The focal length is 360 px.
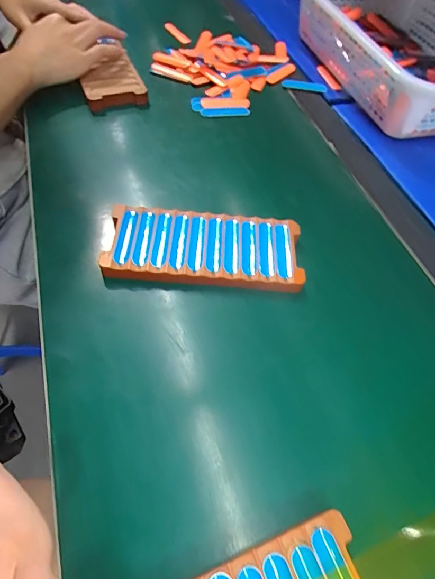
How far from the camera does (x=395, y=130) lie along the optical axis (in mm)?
458

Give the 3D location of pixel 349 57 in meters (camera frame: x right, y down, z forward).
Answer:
(0.180, -0.317, 0.493)

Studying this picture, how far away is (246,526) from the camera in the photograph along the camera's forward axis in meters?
0.225

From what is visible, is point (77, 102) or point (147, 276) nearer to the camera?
point (147, 276)

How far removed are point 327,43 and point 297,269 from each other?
1.379 feet

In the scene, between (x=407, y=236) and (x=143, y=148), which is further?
(x=143, y=148)

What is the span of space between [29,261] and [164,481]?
1.504ft

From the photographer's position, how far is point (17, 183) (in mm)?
549

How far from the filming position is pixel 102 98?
441 mm

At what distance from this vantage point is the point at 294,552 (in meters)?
0.207

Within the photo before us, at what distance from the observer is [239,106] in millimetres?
475

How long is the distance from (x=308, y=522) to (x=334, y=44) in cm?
59.2

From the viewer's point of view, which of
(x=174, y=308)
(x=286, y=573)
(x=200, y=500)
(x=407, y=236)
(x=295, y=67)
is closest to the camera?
(x=286, y=573)

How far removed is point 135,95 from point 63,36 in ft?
0.321

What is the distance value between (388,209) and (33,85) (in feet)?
1.385

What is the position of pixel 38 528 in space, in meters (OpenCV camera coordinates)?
(-0.085, 0.113, 0.171)

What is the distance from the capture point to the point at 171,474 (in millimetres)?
240

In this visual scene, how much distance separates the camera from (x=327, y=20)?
0.522 meters

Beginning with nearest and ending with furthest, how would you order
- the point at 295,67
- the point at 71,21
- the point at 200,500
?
the point at 200,500 → the point at 71,21 → the point at 295,67

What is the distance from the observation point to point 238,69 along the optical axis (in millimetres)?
519

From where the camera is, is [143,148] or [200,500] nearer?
[200,500]

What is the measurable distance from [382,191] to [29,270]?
0.518 meters

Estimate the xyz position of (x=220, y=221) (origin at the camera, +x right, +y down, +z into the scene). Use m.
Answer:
(0.003, -0.065, 0.346)
